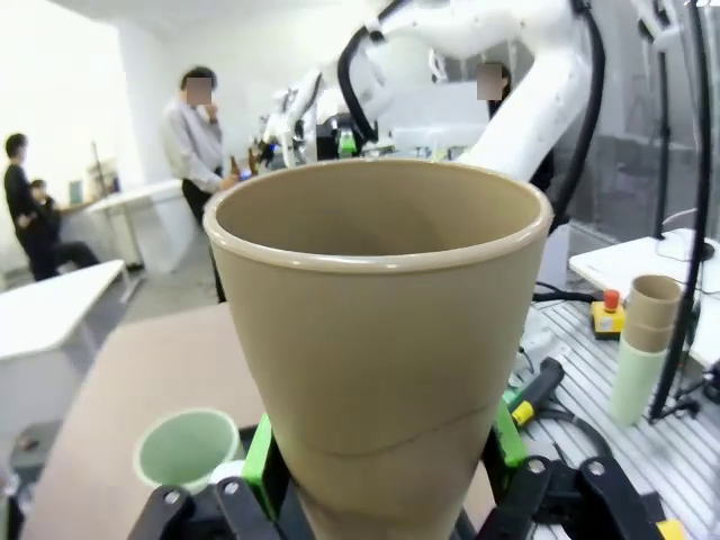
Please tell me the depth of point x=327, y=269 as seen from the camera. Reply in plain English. The depth of point x=327, y=269 is 62mm.
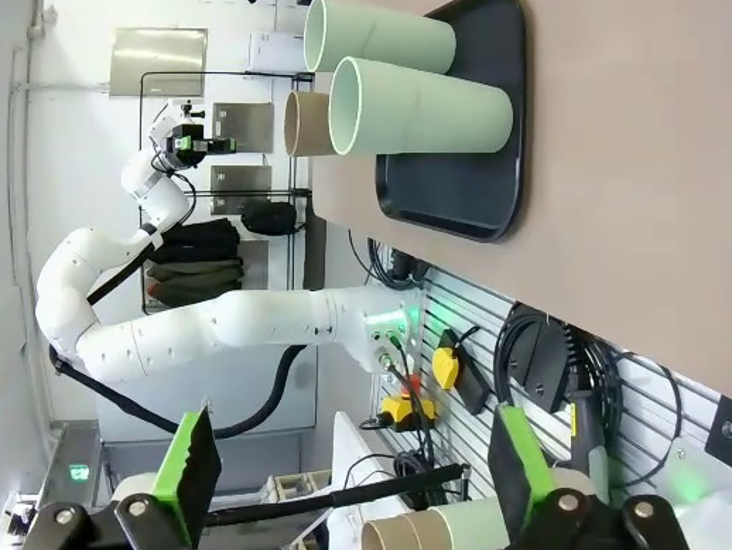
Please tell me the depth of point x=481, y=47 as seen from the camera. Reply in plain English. The depth of point x=481, y=47 is 497mm.
